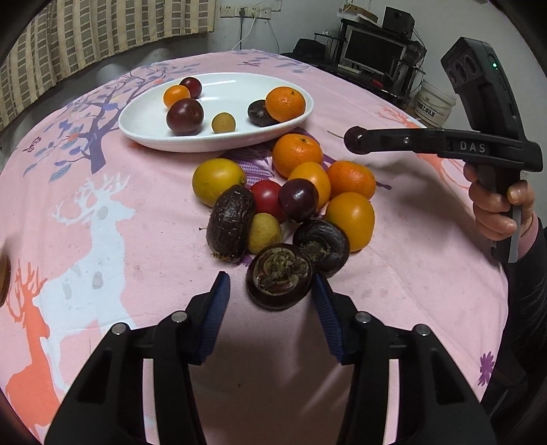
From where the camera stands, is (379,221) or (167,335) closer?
(167,335)

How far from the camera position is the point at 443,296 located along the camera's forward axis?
125 mm

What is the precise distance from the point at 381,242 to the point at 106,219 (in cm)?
23.4

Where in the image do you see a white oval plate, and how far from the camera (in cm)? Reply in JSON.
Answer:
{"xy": [218, 143], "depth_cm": 16.7}

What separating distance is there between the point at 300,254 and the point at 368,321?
0.177ft

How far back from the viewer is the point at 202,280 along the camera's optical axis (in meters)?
0.126

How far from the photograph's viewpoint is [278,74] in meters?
0.396

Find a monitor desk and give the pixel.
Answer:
[372, 54]

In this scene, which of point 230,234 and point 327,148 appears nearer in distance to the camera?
point 230,234

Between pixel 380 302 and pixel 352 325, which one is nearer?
pixel 352 325

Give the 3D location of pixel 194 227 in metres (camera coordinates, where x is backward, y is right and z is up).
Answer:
(-0.149, -0.057, -0.002)

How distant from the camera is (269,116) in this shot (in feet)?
0.708

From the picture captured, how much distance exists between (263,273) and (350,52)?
1.723m

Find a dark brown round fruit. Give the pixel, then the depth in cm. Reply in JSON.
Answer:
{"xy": [279, 276], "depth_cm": 10.7}

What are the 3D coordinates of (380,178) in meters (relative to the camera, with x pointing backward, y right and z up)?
(-0.209, 0.123, 0.052)

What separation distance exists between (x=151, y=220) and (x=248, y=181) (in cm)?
8.9

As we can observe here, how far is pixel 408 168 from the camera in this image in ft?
0.746

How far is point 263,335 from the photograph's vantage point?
0.360 feet

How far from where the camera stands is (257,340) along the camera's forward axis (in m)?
0.108

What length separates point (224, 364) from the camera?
9.7 centimetres
